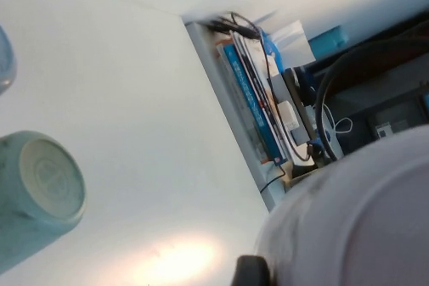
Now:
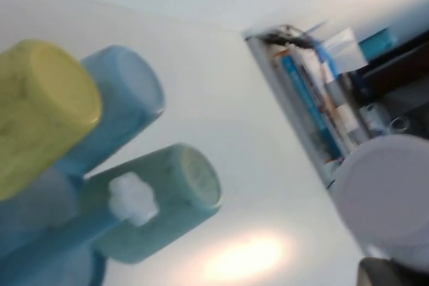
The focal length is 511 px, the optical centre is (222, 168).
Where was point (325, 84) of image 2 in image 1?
[269, 78]
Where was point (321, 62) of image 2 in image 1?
[267, 54]
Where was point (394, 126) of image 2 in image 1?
[338, 127]
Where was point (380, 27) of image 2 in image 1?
[332, 24]
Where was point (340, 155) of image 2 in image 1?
[277, 156]
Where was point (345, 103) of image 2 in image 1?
[288, 99]
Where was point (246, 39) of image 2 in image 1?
[186, 24]
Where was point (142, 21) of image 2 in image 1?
out of view
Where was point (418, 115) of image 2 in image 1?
[364, 118]
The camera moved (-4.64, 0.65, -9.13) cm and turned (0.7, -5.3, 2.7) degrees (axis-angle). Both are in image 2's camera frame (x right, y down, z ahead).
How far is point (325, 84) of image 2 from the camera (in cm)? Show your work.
Same point in image 1: (269, 78)
Lens distortion: small
With the camera's turn undone = (269, 78) rotated by (-0.7, 5.3, -2.7) degrees = (313, 80)
Parallax in x = 313 - 325 = -12 px
Pixels from centre = 313 - 222 = 91 px
Depth = (focal length * move right - pixels from centre * move ahead) / parallax = (511 * (-4.64) - 91 * (-9.13)) / (-12) = (-2371.04 - (-830.83)) / (-12) = -1540.21 / (-12) = 128.4 cm
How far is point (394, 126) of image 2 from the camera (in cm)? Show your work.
Same point in image 1: (338, 127)
Lens distortion: small
With the camera's turn undone = (338, 127) rotated by (-0.7, 5.3, -2.7) degrees = (387, 126)
Parallax in x = 387 - 394 = -7 px, too small to triangulate
Depth by eye ~ 223.1 cm
